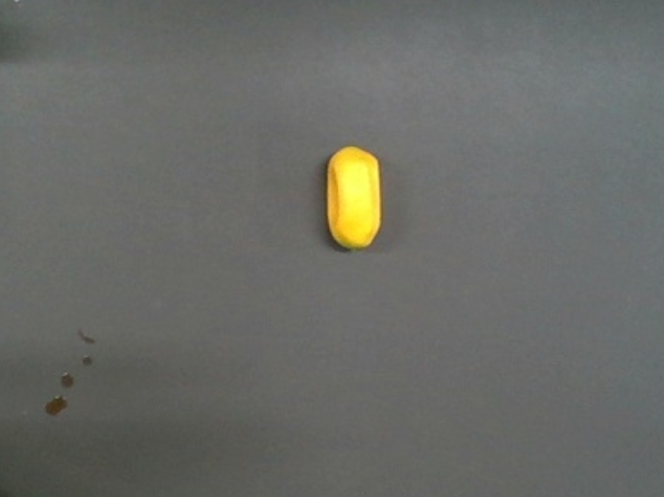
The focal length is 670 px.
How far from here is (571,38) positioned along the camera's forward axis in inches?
23.13

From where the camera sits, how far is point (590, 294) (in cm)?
61.6

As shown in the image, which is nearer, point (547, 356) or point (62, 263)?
point (62, 263)

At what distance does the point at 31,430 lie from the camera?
0.60 m

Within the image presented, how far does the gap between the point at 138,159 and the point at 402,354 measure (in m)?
0.29

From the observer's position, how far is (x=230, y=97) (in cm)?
57.3

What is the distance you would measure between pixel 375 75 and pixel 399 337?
0.23 metres

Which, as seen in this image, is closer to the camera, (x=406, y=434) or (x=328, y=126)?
(x=328, y=126)

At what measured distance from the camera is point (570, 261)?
61.2 cm

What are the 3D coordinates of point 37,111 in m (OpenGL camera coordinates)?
(-0.251, 0.116, -0.564)

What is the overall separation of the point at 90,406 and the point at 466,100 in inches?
17.12

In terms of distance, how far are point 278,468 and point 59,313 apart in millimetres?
250

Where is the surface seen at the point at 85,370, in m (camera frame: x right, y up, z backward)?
(-0.228, -0.112, -0.594)

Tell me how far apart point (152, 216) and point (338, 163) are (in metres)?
0.17

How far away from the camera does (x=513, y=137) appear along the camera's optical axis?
1.950 ft

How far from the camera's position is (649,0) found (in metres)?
0.59

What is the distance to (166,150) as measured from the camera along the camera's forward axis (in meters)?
0.57

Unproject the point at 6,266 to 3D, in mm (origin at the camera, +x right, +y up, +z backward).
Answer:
(-291, -16, -577)

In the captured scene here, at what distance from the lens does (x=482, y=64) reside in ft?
1.92

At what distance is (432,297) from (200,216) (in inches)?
8.62

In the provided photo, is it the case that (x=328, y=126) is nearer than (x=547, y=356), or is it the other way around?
(x=328, y=126)
